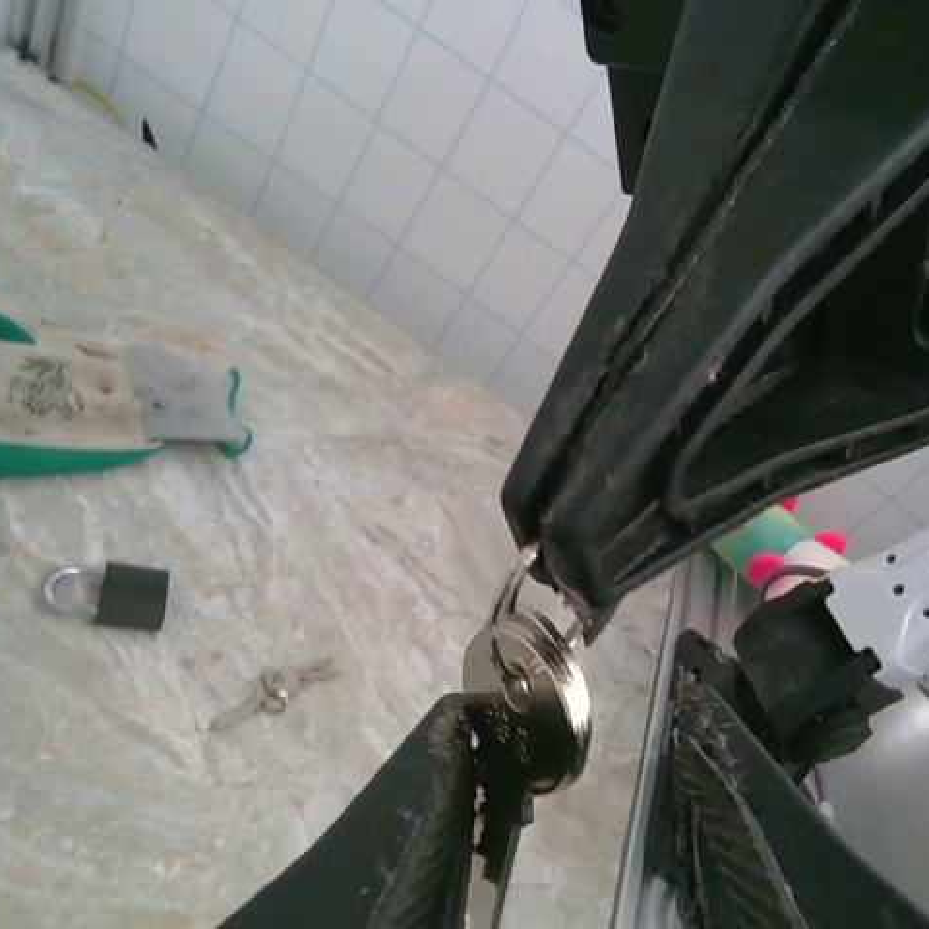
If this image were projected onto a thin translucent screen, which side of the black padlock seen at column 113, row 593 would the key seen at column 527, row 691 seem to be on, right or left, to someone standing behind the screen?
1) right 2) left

2

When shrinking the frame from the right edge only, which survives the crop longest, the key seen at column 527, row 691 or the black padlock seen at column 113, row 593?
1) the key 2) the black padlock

2

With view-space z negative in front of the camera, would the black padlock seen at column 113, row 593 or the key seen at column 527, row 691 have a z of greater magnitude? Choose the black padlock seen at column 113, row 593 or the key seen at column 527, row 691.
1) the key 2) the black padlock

2

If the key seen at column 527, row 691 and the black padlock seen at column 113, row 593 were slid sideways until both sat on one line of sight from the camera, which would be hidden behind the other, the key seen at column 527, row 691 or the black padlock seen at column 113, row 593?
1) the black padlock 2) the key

1

